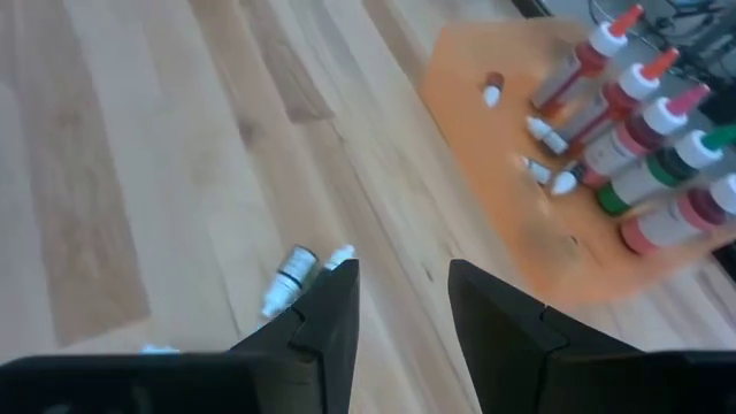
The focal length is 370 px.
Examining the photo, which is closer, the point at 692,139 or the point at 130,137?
the point at 130,137

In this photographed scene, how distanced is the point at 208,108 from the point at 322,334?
0.280m

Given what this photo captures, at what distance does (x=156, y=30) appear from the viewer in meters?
0.317

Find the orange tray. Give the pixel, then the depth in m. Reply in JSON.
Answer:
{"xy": [506, 219], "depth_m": 0.302}

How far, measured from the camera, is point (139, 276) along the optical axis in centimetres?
22.9

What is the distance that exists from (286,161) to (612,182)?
29.9 centimetres

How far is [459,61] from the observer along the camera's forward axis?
0.307 meters

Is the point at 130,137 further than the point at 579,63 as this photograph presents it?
No

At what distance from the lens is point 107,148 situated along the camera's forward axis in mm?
259

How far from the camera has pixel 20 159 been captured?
24.0cm

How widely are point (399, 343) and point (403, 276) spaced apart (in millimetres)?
47

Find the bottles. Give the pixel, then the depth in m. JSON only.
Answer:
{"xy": [644, 151], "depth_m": 0.320}

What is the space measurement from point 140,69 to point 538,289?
1.180 ft

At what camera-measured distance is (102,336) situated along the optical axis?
0.210 m

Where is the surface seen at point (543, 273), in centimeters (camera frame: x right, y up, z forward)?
(13.1, -4.8, 28.1)

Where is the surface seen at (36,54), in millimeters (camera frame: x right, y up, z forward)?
(-248, 115, 276)

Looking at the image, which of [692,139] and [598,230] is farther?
[598,230]

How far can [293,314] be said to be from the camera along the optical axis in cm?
7.1

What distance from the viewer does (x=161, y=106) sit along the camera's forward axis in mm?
285
